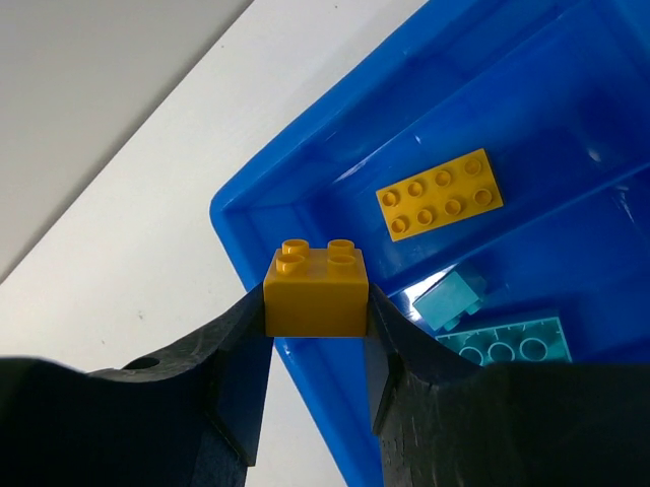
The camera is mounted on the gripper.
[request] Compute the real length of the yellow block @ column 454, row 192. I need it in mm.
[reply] Estimated 63 millimetres.
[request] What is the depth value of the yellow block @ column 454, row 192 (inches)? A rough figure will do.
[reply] Close to 8 inches.
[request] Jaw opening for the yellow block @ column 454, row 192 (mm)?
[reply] It's about 31 millimetres across.
